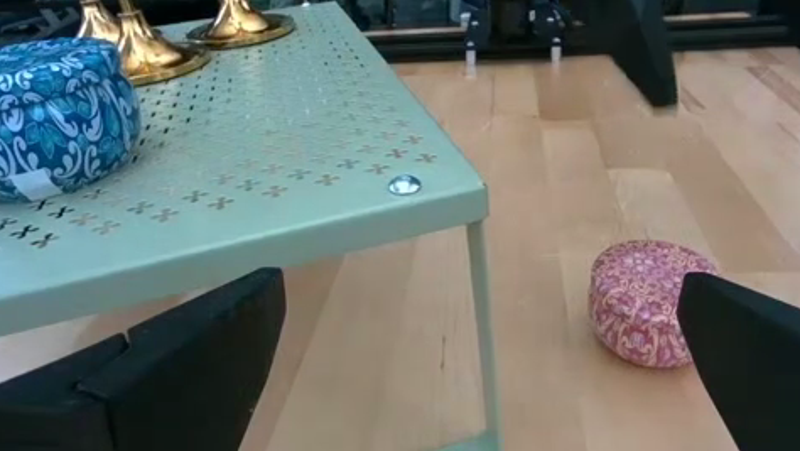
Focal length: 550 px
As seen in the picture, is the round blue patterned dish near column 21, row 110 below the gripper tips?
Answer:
No.
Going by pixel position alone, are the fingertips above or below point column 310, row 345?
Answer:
Above.
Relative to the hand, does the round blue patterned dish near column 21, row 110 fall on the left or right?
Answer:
Left.
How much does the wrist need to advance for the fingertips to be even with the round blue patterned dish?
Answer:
2.3 inches.
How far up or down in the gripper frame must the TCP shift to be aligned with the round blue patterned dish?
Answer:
1.0 inches up.
